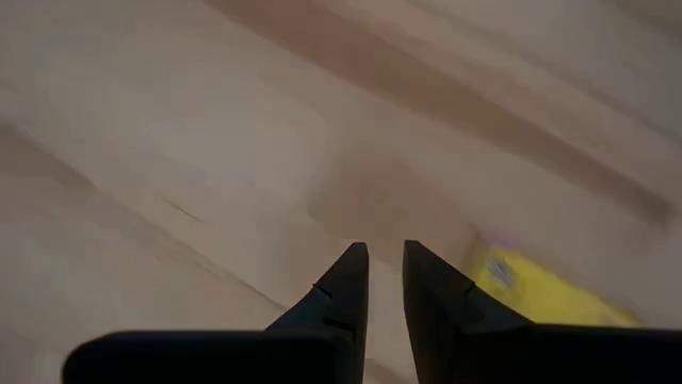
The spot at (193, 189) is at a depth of 177 millimetres.
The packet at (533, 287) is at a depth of 159 millimetres.
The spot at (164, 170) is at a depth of 178 millimetres.
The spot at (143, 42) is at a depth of 178 millimetres.
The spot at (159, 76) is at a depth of 177 millimetres.
